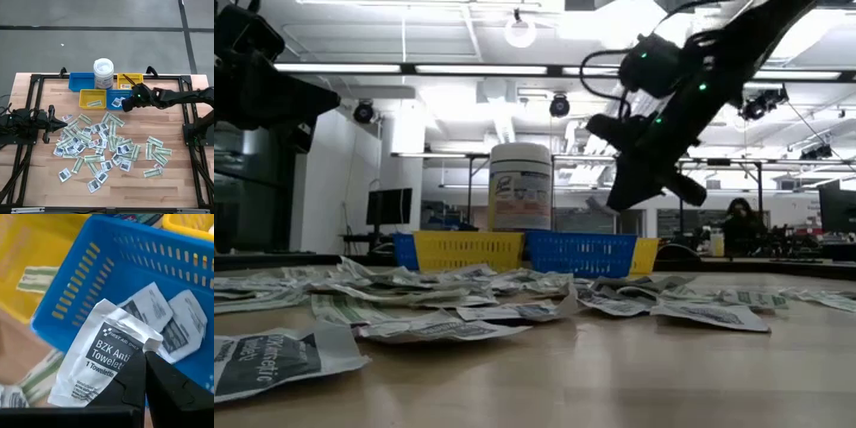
Estimate the distance that separates the white towelette packet at x=95, y=365 and point x=61, y=388.
=> approx. 2.1 centimetres
Does point x=112, y=321 fall at a range of less than 7 centimetres from the camera?
=> no
What's the depth of the white towelette packet at x=95, y=365 in this frame?
=> approx. 11.0 centimetres
Could you work out the distance between point x=195, y=223 and point x=1, y=397?
=> approx. 27.0 centimetres
